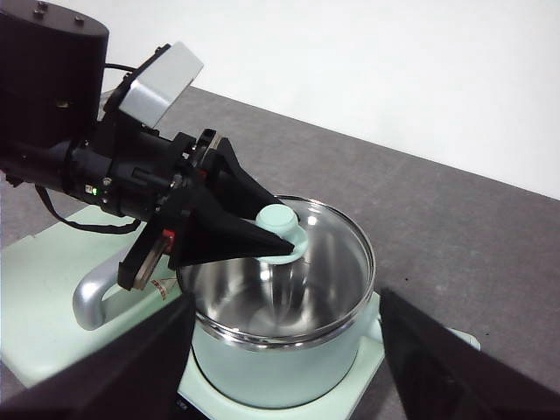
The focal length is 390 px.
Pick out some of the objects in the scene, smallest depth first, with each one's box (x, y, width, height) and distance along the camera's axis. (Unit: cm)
1. mint green pot: [181, 197, 201, 212], 29.9 cm
2. mint green toy stove: [1, 206, 383, 214], 31.6 cm

